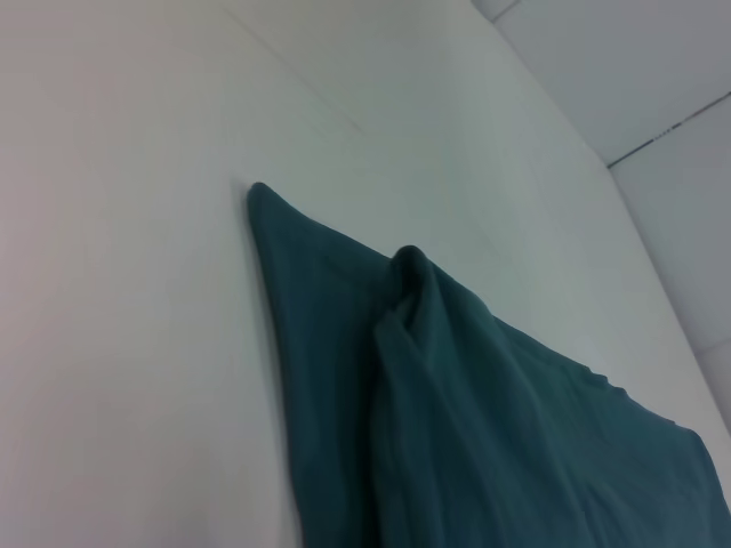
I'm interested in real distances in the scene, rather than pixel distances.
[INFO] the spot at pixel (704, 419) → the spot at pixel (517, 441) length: 615 mm
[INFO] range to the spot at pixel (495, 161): 654 mm
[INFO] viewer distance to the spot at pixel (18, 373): 175 mm
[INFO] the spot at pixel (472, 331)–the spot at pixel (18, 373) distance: 198 mm
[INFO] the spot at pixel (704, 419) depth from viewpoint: 823 mm
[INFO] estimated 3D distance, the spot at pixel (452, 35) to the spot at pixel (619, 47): 411 mm
